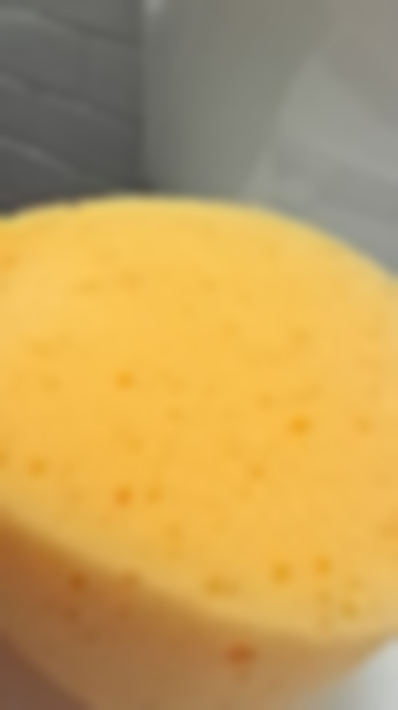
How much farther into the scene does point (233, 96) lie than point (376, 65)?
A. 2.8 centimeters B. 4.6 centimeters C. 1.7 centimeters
B
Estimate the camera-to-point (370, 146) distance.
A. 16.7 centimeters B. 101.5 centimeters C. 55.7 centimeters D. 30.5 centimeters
D
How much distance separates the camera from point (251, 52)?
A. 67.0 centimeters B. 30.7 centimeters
B
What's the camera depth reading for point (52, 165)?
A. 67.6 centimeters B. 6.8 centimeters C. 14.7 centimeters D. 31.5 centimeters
A
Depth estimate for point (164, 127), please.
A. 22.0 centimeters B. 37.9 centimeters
B
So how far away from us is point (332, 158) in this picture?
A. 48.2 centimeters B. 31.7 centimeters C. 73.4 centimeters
B
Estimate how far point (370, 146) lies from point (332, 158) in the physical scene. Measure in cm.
2.2 centimeters
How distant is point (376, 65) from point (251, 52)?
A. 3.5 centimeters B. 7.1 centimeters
B
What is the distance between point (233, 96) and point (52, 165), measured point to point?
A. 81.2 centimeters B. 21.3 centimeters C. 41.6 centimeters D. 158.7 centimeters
C
